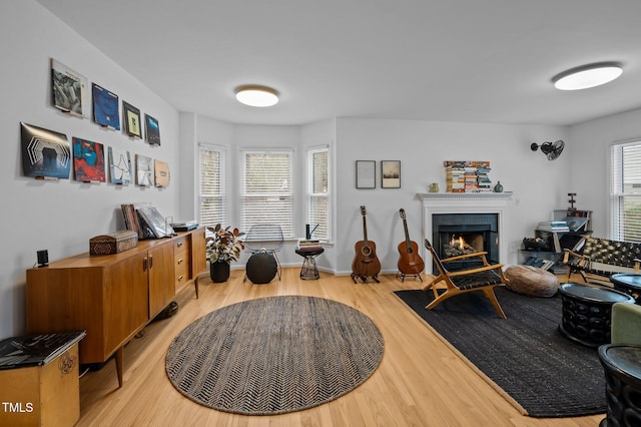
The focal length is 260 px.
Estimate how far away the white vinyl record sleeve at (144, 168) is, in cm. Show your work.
Edge pixels: (144, 155), (145, 186)
Real size: about 36.3 cm
Size in the image = sqrt((145 - 144)^2 + (186 - 155)^2) = 31 px
Distance = focal length * real size / size in the image = 260 * 36.3 / 31 = 304.5 cm
